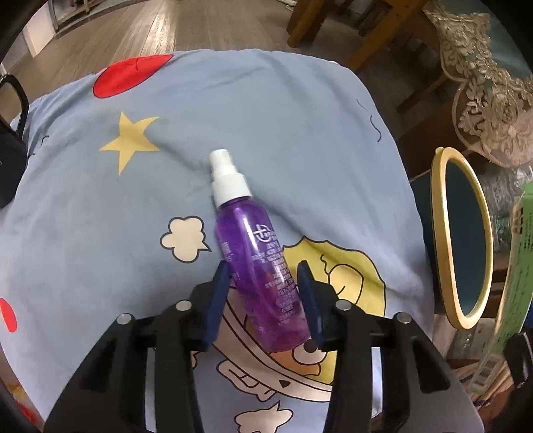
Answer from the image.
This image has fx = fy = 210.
How far is the purple spray bottle @ [257, 263] located from the blue sheet @ [300, 133]?
a: 18cm
b: 11cm
b: 11cm
Would the purple spray bottle @ [257, 263] go between two walls 7cm apart?
a: Yes
b: No
a: Yes
How far is the purple spray bottle @ [257, 263] from me, looking through this camera?
a: 10cm
b: 2cm
c: 3cm
d: 6cm
a: 10cm
Quick one: depth of the blue sheet @ [300, 133]?
a: 28cm
b: 16cm
b: 16cm
